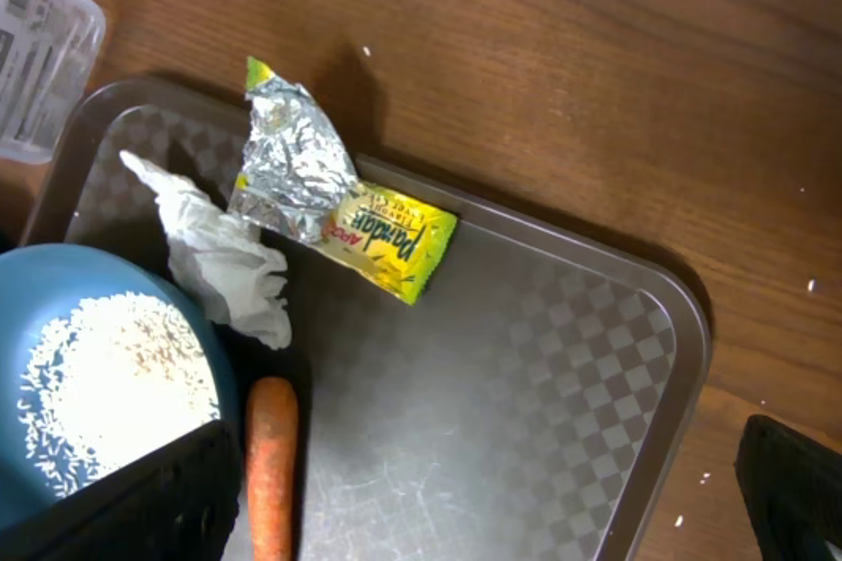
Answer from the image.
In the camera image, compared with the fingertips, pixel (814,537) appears lower.
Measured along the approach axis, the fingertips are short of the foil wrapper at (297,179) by 21 cm.
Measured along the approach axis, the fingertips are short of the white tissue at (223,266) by 19 cm.
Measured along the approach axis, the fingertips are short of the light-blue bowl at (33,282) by 20 cm.
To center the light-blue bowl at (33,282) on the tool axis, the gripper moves 26 cm left and 6 cm down.
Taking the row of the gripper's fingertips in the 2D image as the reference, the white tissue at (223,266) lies above it.
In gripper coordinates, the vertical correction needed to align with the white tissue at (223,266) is 4 cm down.
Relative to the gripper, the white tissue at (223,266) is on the left.
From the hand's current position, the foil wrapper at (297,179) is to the left.
